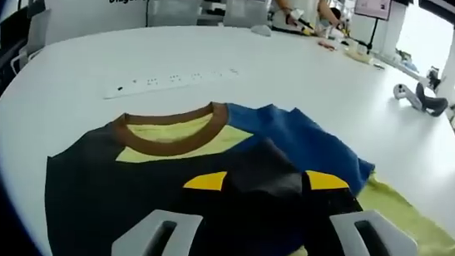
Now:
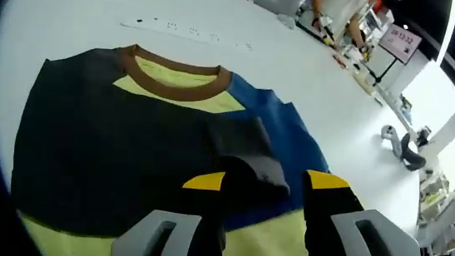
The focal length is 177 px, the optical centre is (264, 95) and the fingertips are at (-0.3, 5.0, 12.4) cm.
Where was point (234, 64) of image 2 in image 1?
[225, 95]
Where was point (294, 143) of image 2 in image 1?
[312, 146]
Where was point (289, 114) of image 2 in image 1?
[297, 120]
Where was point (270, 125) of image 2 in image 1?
[282, 140]
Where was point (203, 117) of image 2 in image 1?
[213, 160]
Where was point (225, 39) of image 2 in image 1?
[207, 73]
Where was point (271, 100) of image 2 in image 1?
[275, 115]
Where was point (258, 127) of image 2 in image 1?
[269, 148]
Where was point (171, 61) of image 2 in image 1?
[163, 116]
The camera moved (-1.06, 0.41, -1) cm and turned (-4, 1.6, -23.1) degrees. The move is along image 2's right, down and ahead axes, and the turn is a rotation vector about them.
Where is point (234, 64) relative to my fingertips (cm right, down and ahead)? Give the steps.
Match in image 1: (225, 95)
Lens distortion: small
Corrected for the turn = (225, 95) rotated by (4, -1.6, 23.1) degrees = (225, 66)
Disparity in x = 225 − 234 = -9 px, too small to triangulate
Estimated depth ≈ 27.6 cm
Right of the camera ≈ -4.9 cm
Down from the camera ≈ -4.9 cm
From the fingertips = (right, down, depth) − fingertips = (-4.9, -4.9, 27.6) − (-0.3, 5.0, 12.4) = (-4.6, -9.9, 15.2) cm
Between the fingers? no
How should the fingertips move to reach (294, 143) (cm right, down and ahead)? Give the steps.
Match in image 1: (312, 146)
Lens distortion: small
Corrected for the turn = (312, 146) rotated by (4, -1.6, 23.1) degrees = (285, 146)
Disparity in x = 285 − 294 = -9 px, too small to triangulate
Estimated depth ≈ 20.3 cm
Right of the camera ≈ 3.6 cm
Down from the camera ≈ 5.7 cm
From the fingertips = (right, down, depth) − fingertips = (3.6, 5.7, 20.3) − (-0.3, 5.0, 12.4) = (3.9, 0.7, 7.9) cm
Between the fingers? no
